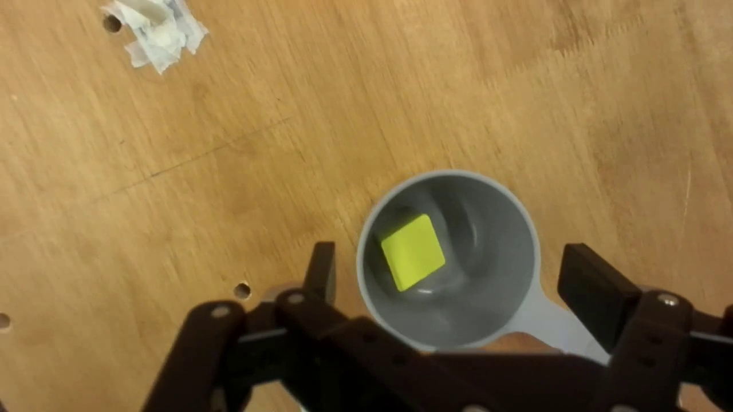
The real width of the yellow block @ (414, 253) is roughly 3 centimetres.
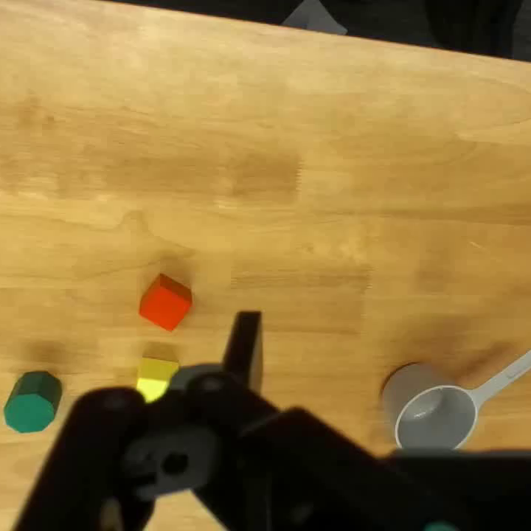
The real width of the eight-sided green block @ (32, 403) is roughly 4 centimetres.
